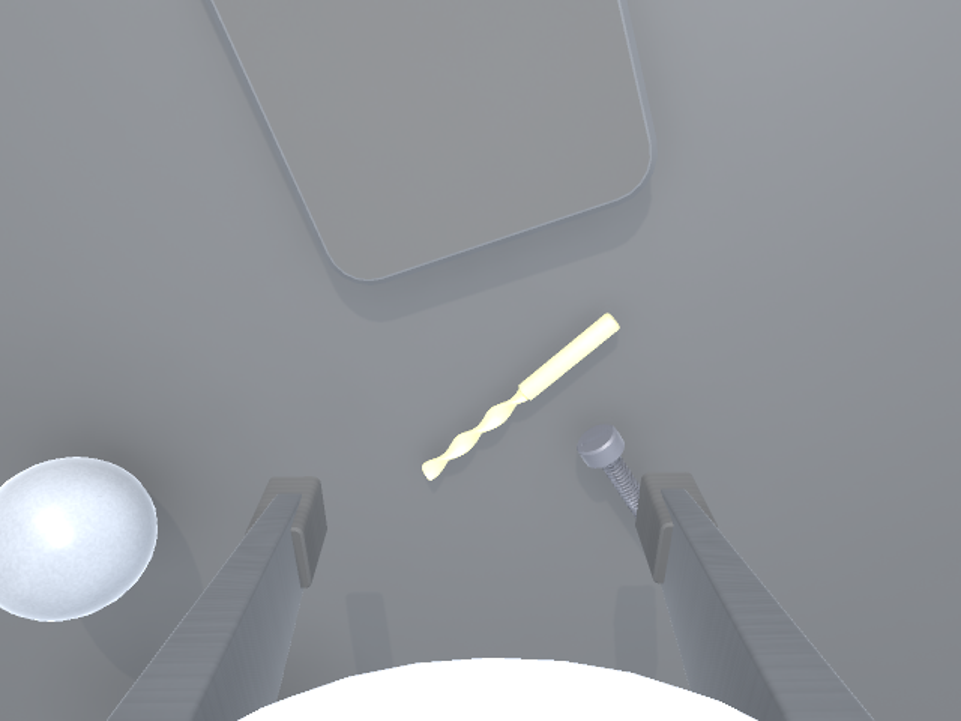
the ball forward separation from the jaw tips along the gripper's axis:
6 mm.
the drill bit horizontal offset from tool tip:
Right 12 mm.
hand-frame displacement to the point at 152,262:
Left 77 mm, up 40 mm, forward 40 mm.
the bolt L/R of the fingertips:
Right.
the ball horizontal side vs hand:
Left.
delta to the point at 527,337 (gripper frame):
Right 12 mm, up 21 mm, forward 38 mm.
distance, fingertips to the point at 421,259:
55 mm.
fingertip approach offset of the drill bit:
33 mm.
